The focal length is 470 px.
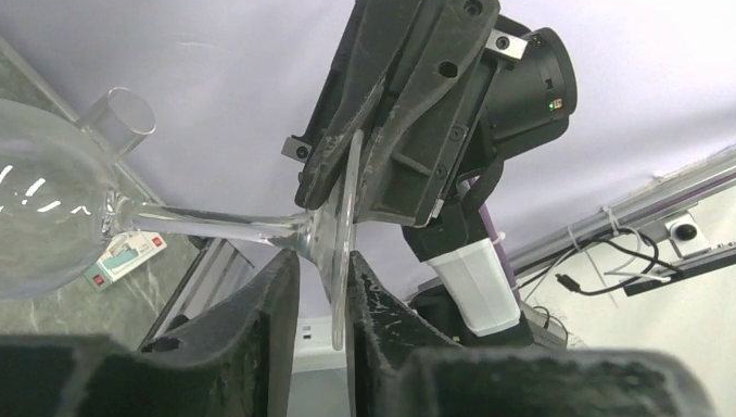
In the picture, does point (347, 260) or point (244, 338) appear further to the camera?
point (347, 260)

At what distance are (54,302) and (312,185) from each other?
49.0 centimetres

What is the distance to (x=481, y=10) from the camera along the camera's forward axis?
7.54 inches

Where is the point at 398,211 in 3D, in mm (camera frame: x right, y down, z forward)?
(13, 1, 200)

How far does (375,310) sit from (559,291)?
29.20 inches

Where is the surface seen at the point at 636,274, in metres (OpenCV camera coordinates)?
(0.349, 0.086, 0.630)

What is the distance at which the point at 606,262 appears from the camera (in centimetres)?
70.9

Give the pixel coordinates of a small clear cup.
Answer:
(119, 121)

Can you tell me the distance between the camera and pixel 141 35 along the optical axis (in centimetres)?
61.6

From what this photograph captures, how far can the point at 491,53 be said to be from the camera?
0.214m

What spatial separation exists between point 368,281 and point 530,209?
658mm

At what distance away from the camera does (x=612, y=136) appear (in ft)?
2.148

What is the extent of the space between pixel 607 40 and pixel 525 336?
1.241ft

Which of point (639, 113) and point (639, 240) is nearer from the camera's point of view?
point (639, 113)

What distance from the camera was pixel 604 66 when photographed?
609 millimetres

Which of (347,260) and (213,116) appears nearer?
(347,260)

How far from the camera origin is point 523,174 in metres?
0.694

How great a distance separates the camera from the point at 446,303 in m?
0.539
